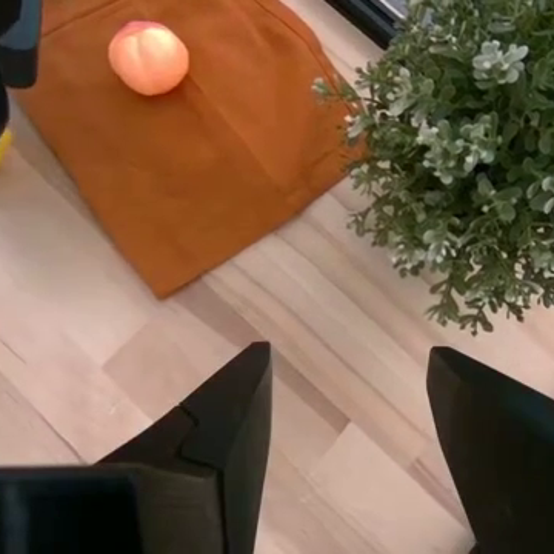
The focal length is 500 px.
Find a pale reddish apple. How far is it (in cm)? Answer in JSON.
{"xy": [148, 57], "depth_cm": 35.4}
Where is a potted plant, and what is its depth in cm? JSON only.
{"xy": [547, 140], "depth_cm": 20.8}
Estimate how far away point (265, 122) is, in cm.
39.0
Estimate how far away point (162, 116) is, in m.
0.385
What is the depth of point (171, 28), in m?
0.397
